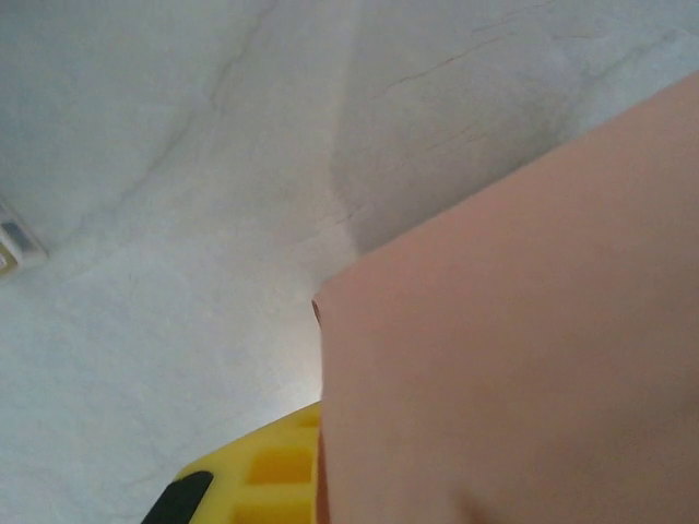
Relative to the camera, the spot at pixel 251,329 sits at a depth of 19 cm.
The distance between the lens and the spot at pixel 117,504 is 20 cm.
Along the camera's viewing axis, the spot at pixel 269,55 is 18 cm out.
